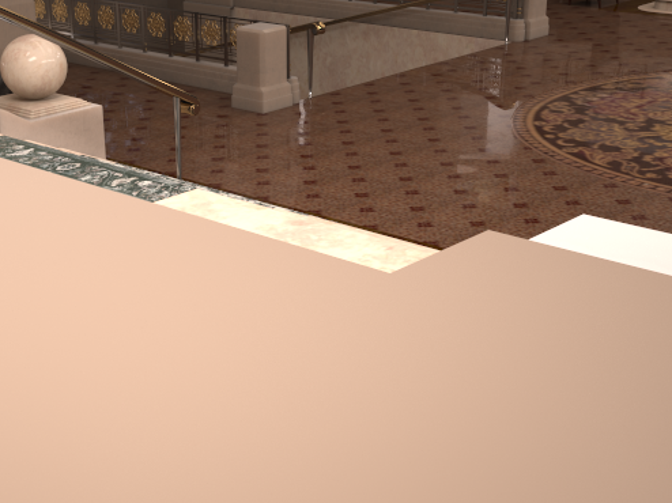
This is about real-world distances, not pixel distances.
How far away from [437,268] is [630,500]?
196 centimetres

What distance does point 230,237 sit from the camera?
579cm

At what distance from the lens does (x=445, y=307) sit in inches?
196

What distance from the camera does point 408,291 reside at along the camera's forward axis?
515 centimetres

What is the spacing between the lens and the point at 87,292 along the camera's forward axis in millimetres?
5101

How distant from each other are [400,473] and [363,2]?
14.0 meters

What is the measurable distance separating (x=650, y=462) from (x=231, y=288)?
2.01m

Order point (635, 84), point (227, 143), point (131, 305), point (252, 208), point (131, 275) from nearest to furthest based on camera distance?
point (131, 305) → point (131, 275) → point (252, 208) → point (227, 143) → point (635, 84)

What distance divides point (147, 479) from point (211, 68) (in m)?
9.89

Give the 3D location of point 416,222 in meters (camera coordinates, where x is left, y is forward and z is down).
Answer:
(-0.59, 9.01, -0.21)

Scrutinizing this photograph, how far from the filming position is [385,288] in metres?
5.18

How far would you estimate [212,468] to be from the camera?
373 centimetres

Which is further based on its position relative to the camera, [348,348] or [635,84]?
[635,84]

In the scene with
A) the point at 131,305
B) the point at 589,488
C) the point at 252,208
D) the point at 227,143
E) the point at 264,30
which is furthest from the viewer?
the point at 264,30

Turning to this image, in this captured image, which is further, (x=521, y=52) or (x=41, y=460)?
(x=521, y=52)

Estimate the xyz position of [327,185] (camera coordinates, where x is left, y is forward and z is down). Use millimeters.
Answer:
(80, 9876, -532)

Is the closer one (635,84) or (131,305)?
(131,305)

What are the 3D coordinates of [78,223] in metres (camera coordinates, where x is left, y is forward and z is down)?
(1.30, 5.97, -0.14)

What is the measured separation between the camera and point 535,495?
3632 millimetres

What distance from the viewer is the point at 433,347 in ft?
15.2

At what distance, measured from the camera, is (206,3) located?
18.8 meters

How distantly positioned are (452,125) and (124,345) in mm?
7491

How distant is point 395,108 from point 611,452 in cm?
872
